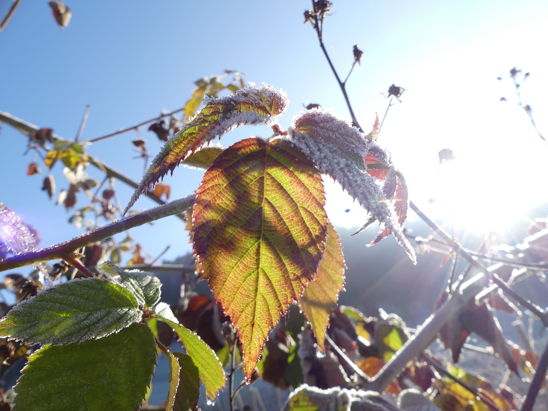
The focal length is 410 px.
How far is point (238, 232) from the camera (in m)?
0.120
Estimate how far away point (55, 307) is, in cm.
12.2
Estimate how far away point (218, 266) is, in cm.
11.8
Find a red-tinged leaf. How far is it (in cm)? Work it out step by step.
Location: (259, 234)
Edges: (248, 377), (264, 141)
Apparent span = √((264 − 248)² + (377 − 141)²) = 237 px
Real span ≈ 7.0 cm
Distance from the camera = focal length × real span / apparent span = 410 × 7.0 / 237 = 12.1 cm
